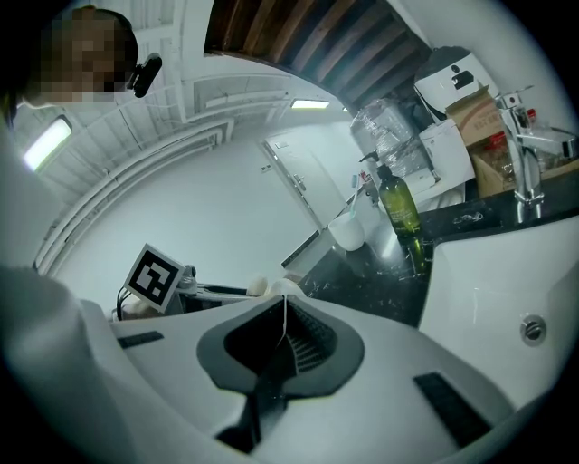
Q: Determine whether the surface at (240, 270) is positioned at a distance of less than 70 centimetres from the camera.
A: no
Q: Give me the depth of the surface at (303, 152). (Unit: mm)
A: 2629 millimetres
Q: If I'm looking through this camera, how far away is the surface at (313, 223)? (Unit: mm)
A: 2444 millimetres
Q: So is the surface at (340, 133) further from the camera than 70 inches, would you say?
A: yes
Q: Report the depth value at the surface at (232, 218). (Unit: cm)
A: 185 centimetres
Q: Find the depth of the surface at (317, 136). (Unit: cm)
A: 294 centimetres
